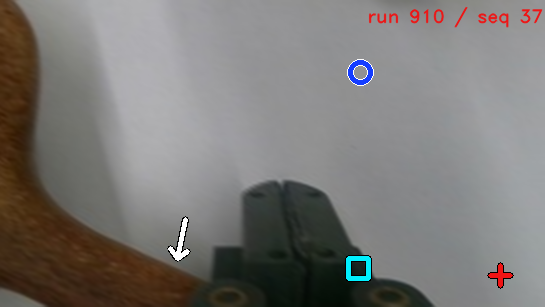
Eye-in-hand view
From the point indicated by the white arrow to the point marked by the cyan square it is 51 millimetres.
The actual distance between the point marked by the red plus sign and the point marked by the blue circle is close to 64 millimetres.
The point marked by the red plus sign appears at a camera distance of 124 millimetres.
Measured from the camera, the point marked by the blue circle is 129 millimetres away.
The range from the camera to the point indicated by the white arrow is 113 millimetres.
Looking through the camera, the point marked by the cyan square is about 79 millimetres away.
